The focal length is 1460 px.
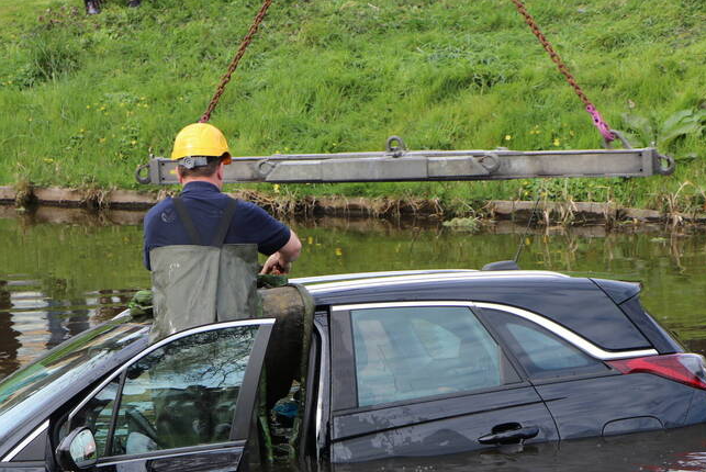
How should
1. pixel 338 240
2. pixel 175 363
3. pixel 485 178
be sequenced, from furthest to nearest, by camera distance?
pixel 338 240
pixel 485 178
pixel 175 363

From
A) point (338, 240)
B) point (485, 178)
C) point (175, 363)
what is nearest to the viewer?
point (175, 363)

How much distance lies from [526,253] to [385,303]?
325 inches

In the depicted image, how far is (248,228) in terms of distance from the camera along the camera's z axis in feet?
22.5

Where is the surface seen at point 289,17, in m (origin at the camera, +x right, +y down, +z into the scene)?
(-0.92, -3.17, 21.29)

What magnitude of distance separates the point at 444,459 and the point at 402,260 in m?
8.02

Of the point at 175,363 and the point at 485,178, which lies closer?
the point at 175,363

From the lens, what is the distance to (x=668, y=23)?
18.6 meters

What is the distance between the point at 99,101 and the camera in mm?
20562

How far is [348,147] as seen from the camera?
61.0 feet

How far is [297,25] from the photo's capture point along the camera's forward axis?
69.1 ft

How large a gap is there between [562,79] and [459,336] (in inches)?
477

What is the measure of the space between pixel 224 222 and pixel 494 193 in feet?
35.3

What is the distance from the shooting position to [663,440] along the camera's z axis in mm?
6933

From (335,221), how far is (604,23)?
4.45 meters

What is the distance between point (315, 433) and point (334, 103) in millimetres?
12878

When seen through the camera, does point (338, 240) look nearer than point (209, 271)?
No

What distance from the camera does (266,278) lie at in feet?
23.2

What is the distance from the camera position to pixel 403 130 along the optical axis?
60.5 feet

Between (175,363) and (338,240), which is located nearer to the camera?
(175,363)

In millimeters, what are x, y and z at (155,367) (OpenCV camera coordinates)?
(-855, 568, 6297)

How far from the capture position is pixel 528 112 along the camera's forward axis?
58.8ft

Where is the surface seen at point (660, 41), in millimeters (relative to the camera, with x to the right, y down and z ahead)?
(3790, -2402, 18397)
